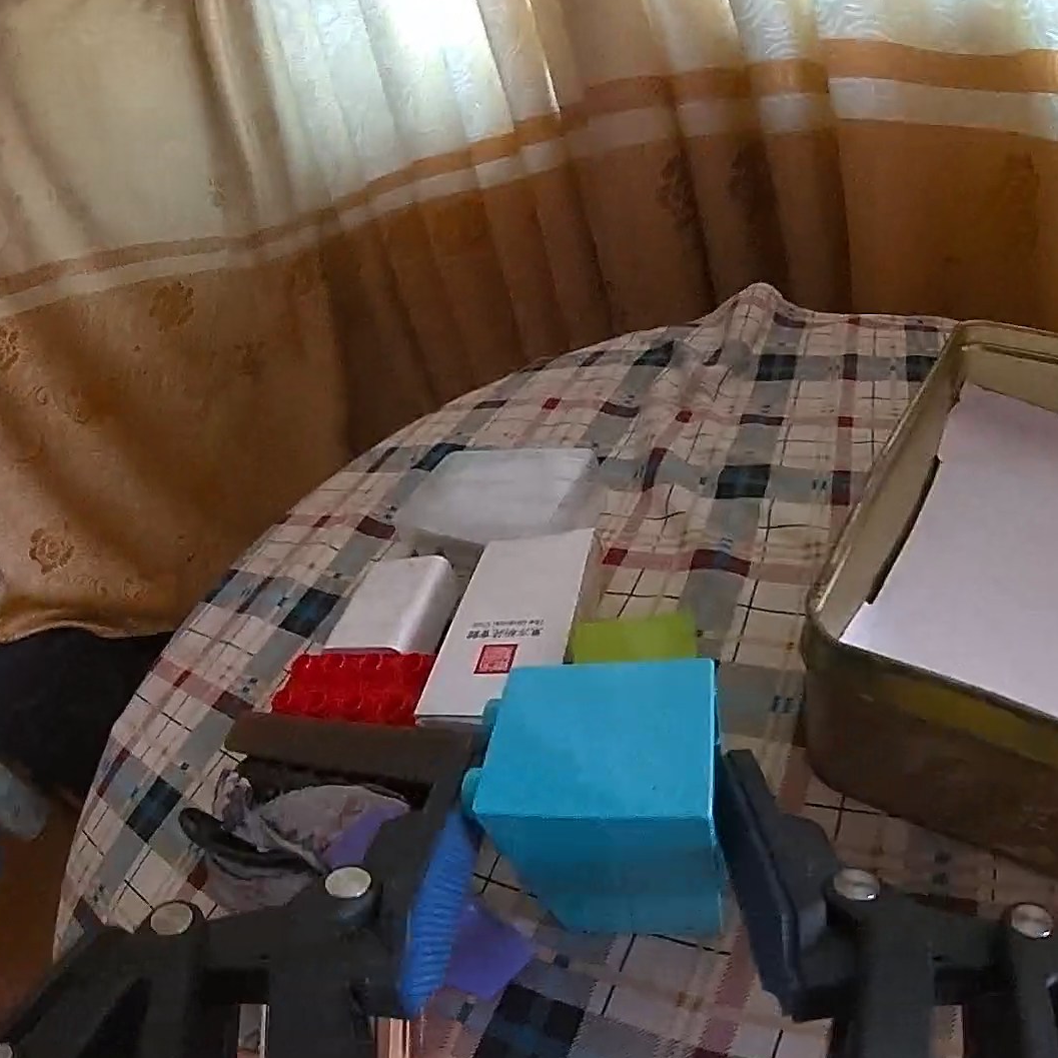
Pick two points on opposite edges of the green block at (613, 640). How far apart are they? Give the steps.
Physical span ≈ 3.3 cm
Opposite edges: (568, 644), (696, 633)
Apparent span = sqrt((696 - 568)^2 + (644 - 633)^2) = 128 px
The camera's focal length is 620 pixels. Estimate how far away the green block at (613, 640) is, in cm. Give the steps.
Distance = focal length * physical span / apparent span = 620 * 3.3 / 128 = 16.0 cm
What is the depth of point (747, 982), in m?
0.12
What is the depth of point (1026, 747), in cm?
9.3
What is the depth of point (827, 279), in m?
0.44
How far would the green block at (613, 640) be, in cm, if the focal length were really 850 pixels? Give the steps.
Distance = focal length * physical span / apparent span = 850 * 3.3 / 128 = 21.9 cm
